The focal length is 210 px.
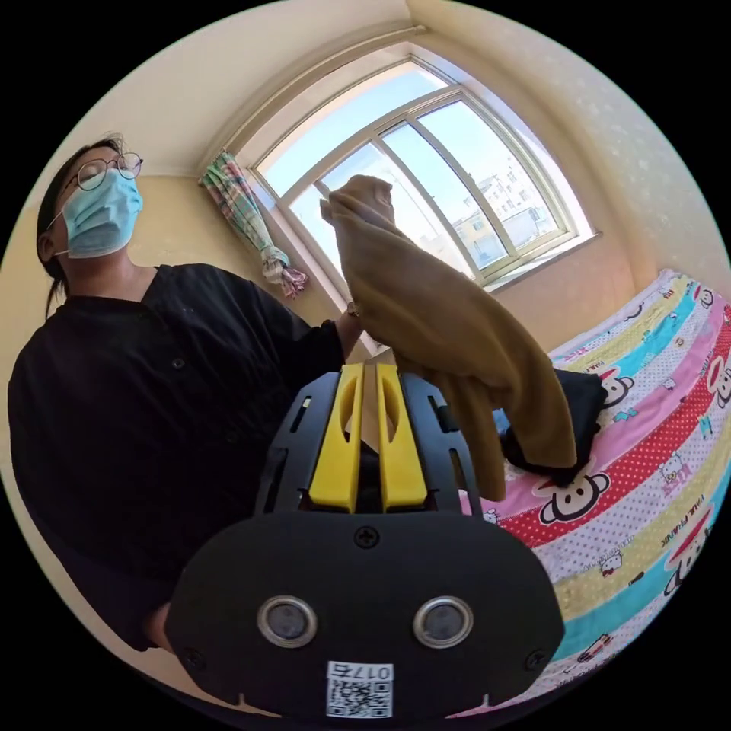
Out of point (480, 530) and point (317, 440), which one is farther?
point (317, 440)

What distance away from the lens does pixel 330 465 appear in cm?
6.8

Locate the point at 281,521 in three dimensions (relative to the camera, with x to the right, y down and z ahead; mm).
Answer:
(-22, 40, 46)

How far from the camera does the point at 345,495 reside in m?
0.06

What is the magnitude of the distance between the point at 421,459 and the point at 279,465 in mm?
51

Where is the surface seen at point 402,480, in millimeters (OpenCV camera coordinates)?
(13, 35, 64)

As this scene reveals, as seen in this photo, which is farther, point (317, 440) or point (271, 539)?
point (317, 440)

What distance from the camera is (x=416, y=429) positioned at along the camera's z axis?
0.08 m

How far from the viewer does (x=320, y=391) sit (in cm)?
9.7

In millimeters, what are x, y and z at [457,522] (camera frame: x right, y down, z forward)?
(25, 40, 45)

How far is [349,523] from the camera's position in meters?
0.05

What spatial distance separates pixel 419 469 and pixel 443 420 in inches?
1.01

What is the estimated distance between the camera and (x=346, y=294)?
1.37 m

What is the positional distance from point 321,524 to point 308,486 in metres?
0.02

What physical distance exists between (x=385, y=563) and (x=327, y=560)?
14 millimetres

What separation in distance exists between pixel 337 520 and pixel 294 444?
0.115 ft

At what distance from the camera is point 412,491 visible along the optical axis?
0.06 m

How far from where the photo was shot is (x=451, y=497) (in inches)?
2.23

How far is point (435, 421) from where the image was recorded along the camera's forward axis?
0.08 meters

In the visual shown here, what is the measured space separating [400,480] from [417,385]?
0.05m
